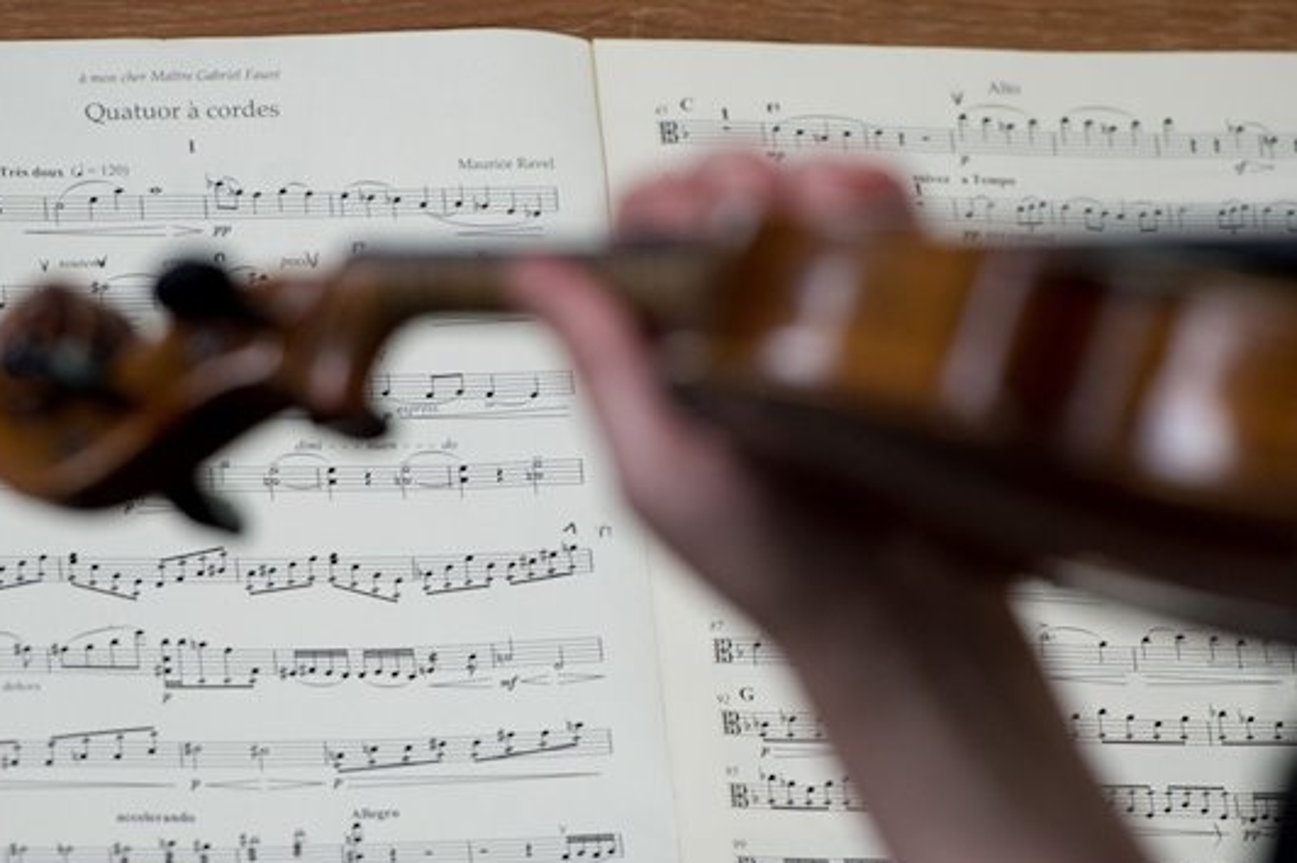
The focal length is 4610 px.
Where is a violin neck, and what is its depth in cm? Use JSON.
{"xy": [442, 286], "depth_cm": 97.2}
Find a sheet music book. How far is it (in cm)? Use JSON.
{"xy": [435, 554], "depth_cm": 123.8}
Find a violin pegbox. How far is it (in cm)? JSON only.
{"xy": [125, 393], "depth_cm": 102.6}
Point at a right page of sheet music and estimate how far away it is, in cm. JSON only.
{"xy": [1100, 657], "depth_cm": 126.3}
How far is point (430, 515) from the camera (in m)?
1.243
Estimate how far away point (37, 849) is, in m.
1.181
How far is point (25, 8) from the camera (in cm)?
129.3
